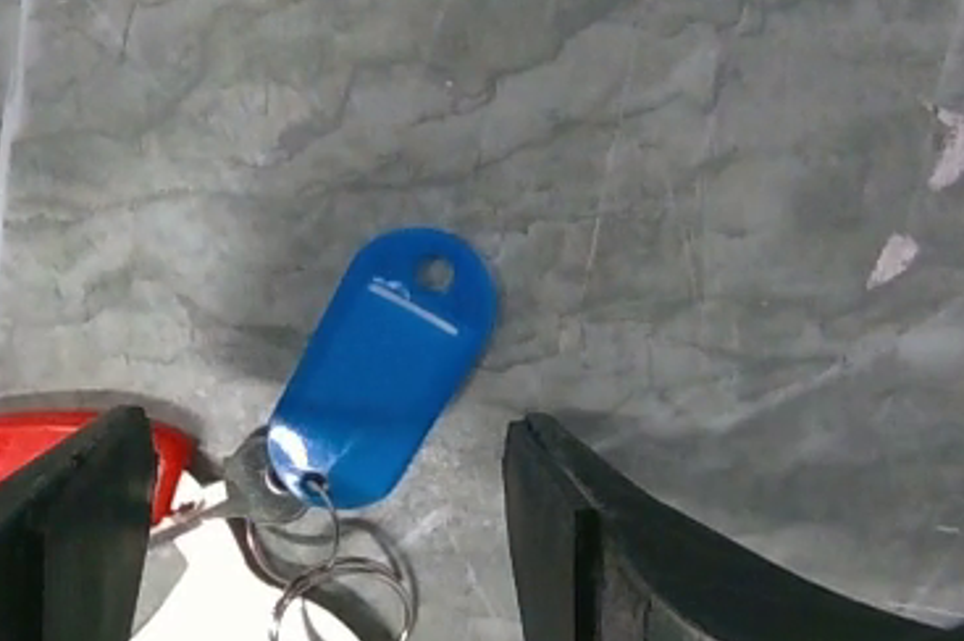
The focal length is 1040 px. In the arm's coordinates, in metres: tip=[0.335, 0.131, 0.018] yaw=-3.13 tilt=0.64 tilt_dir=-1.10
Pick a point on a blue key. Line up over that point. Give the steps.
Blue key: pixel (397, 340)
Where the gripper would land: (357, 410)
Offset right in the image ≈ 0.005 m
Offset up in the image ≈ 0.011 m
Image right, in the arm's axes = (cos(yaw), sin(yaw)) = (cos(-3.13), sin(-3.13)) = (-1.000, -0.012)
Image up, in the arm's axes = (-sin(yaw), cos(yaw)) = (0.012, -1.000)
Move = offset right * image right + offset up * image up = 0.005 * (-1.000, -0.012) + 0.011 * (0.012, -1.000) = (-0.005, -0.011) m
Goal = tip + move = (0.335, 0.131) + (-0.005, -0.011) = (0.330, 0.120) m
Length of the move = sqrt((-0.005)^2 + (-0.011)^2) = 0.012 m
Lined up to begin with (within 0.02 m)? 0.012 < 0.02, so yes
